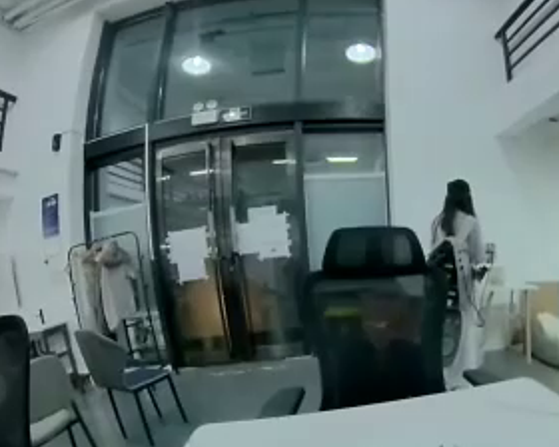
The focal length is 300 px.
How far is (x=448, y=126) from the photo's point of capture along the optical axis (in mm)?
2841

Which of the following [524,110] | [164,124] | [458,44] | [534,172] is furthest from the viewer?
[164,124]

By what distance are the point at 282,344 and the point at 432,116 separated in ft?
9.398

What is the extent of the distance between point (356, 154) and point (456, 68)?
1.426 meters

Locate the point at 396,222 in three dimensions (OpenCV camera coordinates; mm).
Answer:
(1090, -47, 2838)

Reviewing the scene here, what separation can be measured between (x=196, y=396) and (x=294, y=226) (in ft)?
6.190

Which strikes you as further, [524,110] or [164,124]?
[164,124]

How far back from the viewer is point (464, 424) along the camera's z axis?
0.341 metres

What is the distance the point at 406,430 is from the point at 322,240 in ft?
9.560

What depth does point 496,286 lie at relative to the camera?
230.6cm

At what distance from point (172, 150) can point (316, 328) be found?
10.544 feet

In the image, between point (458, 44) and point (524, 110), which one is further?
point (458, 44)

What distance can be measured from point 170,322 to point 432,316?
3198mm

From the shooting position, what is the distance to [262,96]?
140.11 inches

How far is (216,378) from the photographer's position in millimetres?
2922

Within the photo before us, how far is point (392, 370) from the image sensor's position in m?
0.879

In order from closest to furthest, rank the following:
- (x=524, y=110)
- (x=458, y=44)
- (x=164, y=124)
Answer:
(x=524, y=110) → (x=458, y=44) → (x=164, y=124)

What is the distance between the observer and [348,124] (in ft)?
11.008

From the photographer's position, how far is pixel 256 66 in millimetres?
3644

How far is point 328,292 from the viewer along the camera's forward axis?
1002 mm

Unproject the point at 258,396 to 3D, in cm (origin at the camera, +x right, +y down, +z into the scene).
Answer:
(-26.1, 137.2, 233.5)

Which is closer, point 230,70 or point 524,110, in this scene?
point 524,110

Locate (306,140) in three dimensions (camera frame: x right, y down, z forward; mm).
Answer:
(256, -886, 3443)
